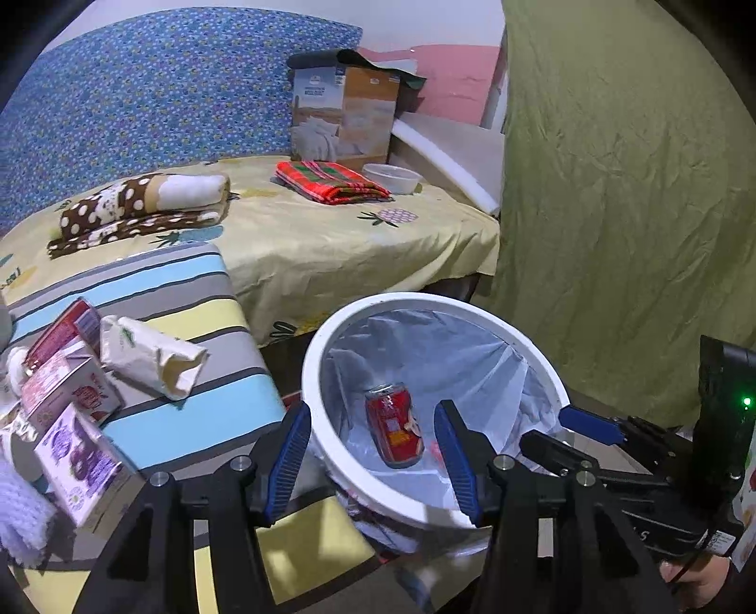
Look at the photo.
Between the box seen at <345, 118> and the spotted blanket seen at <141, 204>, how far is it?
79.6 cm
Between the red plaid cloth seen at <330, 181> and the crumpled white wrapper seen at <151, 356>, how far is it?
78.3 cm
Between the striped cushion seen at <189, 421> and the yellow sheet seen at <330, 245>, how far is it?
46.2 cm
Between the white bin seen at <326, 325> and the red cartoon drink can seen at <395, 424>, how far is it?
13.4 cm
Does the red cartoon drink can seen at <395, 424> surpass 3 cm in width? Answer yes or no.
Yes
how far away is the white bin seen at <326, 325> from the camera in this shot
24.5 cm
